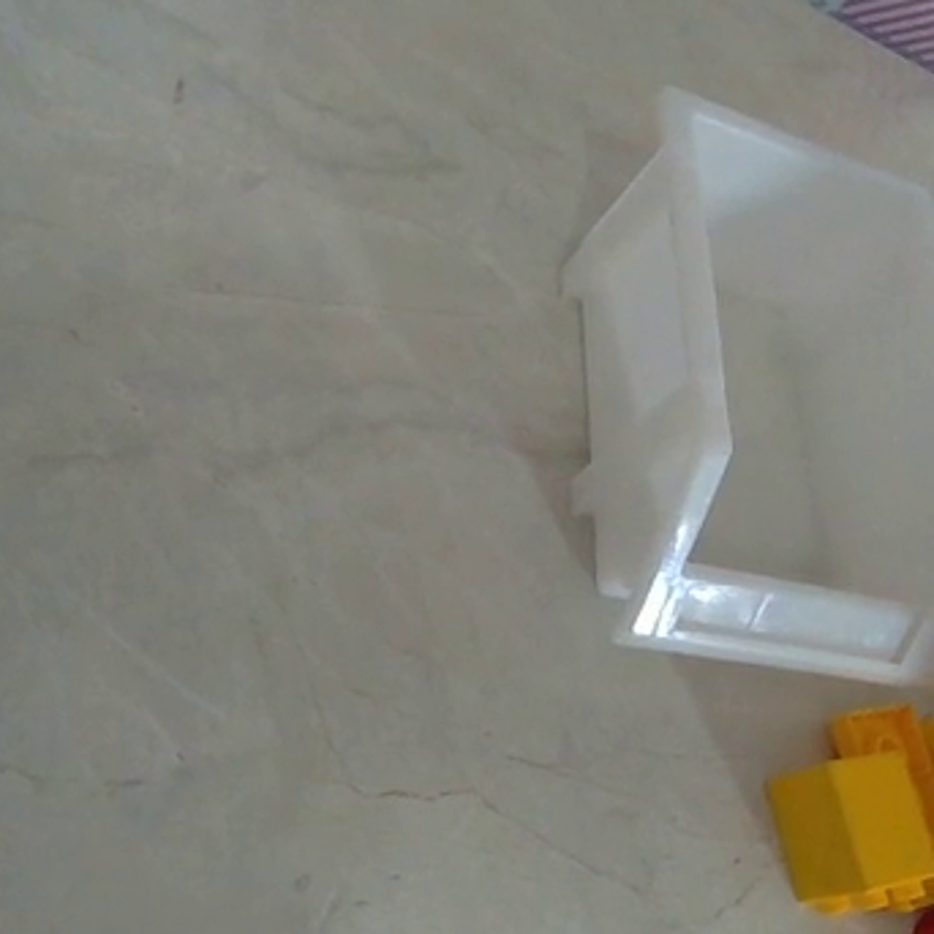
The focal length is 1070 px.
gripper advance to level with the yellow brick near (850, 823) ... 17.0 centimetres
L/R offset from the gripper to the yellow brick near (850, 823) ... 10.7 centimetres to the right
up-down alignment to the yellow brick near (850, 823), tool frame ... 16.6 centimetres down
